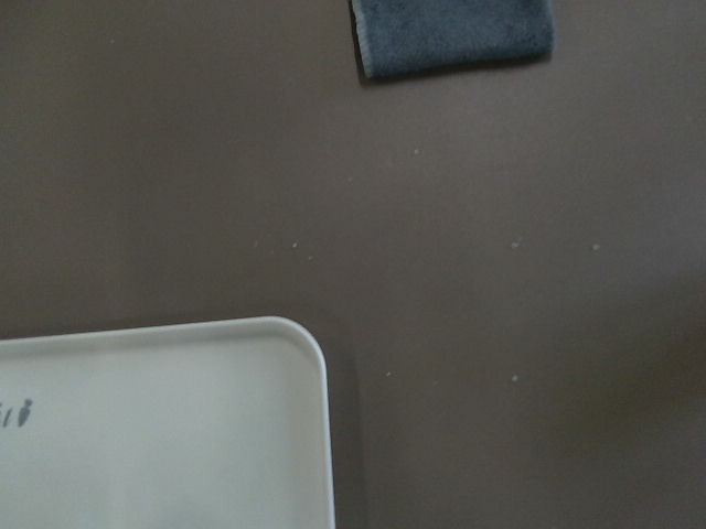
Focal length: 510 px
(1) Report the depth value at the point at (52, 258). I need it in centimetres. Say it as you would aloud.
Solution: thirty-four centimetres
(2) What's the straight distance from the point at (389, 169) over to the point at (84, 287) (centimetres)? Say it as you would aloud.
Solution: twenty-one centimetres
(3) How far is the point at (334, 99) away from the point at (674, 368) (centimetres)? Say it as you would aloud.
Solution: twenty-six centimetres
